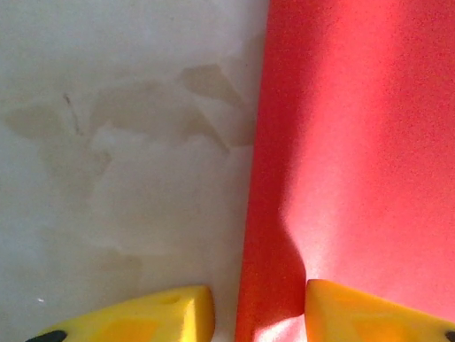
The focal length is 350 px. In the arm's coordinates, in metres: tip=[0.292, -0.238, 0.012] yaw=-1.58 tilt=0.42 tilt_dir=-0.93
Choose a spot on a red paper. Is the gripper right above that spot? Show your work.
Red paper: pixel (402, 66)
Where the gripper would land: (254, 295)
Error right in the image ≈ 0.040 m
Error up in the image ≈ 0.060 m
Image right, in the arm's axes = (cos(yaw), sin(yaw)) = (cos(-1.58), sin(-1.58)) = (-0.009, -1.000)
Image up, in the arm's axes = (-sin(yaw), cos(yaw)) = (1.000, -0.009)
Move = error right × image right + error up × image up = 0.040 × (-0.009, -1.000) + 0.060 × (1.000, -0.009) = (0.060, -0.041) m
New position = tip + move = (0.292, -0.238) + (0.060, -0.041) = (0.352, -0.279) m
Length of the move = √(0.060² + (-0.041)²) = 0.073 m
Lined up (within 0.02 m)? 0.073 ≥ 0.02, so no
